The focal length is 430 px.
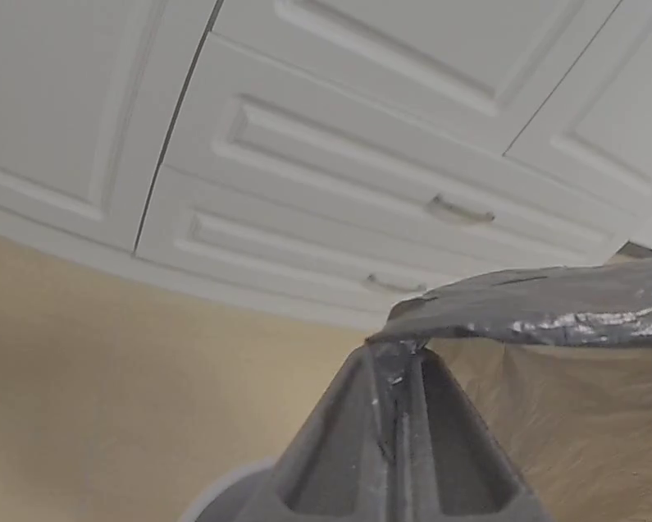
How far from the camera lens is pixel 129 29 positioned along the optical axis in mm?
367

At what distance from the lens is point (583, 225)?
25.77 inches

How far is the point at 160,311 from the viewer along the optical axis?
26.63 inches

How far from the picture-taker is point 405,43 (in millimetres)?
394

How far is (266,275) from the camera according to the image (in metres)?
0.672

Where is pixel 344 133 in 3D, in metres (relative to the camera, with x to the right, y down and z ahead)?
(0.019, -0.146, 0.477)

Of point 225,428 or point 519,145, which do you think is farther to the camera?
point 225,428

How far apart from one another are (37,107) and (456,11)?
1.592 feet

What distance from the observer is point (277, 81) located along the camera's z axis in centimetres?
42.1

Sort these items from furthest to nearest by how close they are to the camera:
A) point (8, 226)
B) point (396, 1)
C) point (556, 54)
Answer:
1. point (8, 226)
2. point (556, 54)
3. point (396, 1)

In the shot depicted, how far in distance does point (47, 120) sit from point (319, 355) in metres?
0.546

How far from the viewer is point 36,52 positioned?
377 millimetres

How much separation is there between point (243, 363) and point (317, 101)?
0.432 meters

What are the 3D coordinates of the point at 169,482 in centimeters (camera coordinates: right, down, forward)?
(-20.0, 28.7, 53.3)

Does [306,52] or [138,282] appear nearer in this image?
[306,52]

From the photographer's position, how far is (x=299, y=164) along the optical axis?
20.05 inches

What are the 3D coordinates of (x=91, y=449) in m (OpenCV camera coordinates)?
(-0.292, 0.247, 0.512)

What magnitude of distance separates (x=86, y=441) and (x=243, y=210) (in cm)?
36.1

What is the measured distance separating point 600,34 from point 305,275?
54.0cm

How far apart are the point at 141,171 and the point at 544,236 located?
24.33 inches

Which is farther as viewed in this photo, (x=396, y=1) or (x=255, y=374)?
(x=255, y=374)

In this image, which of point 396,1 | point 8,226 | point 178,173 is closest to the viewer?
point 396,1

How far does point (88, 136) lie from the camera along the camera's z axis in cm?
46.3
